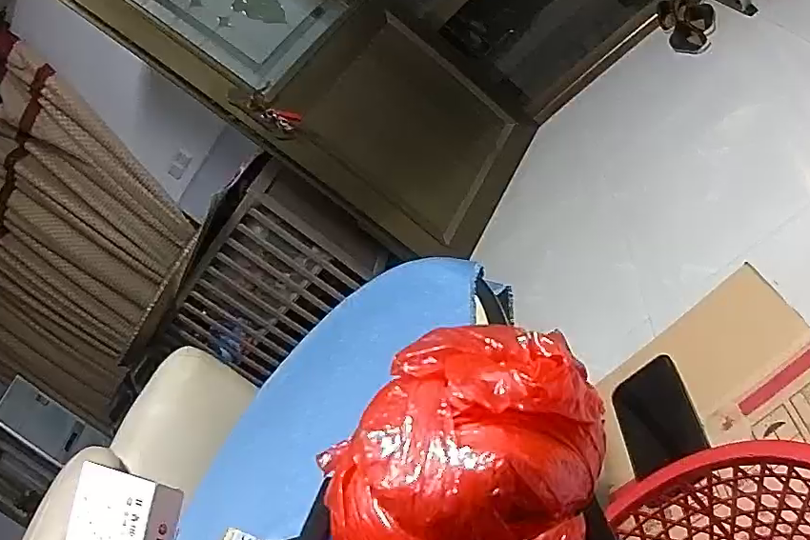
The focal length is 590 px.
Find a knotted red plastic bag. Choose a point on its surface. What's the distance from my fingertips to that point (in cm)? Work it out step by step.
Where the fingertips would meet: pixel (453, 499), depth ≈ 12.9 cm
Knotted red plastic bag: pixel (463, 481), depth ≈ 8.7 cm
Ahead = object depth - fingertip depth = 8.7 - 12.9 = -4.2 cm
Right of the fingertips ≈ 0.1 cm
Down from the fingertips ≈ -1.5 cm
Total distance = √(ahead² + right² + down²) = √((-4.2)² + 0.1² + (-1.5)²) = 4.5 cm
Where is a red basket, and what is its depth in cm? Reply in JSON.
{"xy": [717, 507], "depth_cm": 31.7}
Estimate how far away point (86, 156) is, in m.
2.725
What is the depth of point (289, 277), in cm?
247.8
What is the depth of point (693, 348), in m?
0.530
